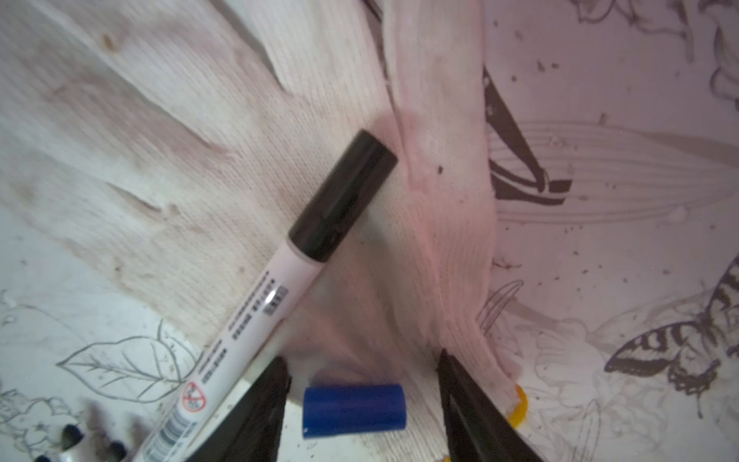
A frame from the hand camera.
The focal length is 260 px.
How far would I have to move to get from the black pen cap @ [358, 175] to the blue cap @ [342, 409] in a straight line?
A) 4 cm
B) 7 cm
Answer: B)
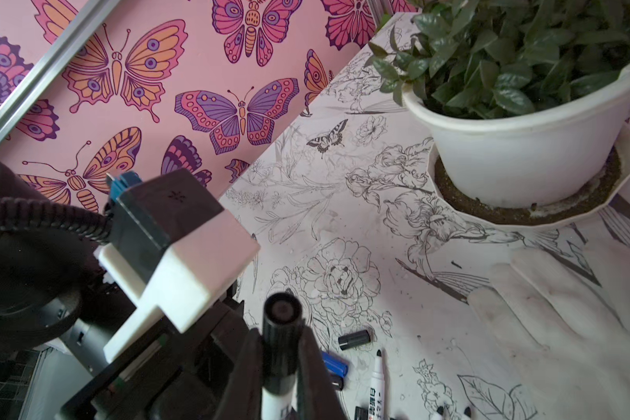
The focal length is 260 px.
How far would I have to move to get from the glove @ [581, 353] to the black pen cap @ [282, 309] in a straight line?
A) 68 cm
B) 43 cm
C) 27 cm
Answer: C)
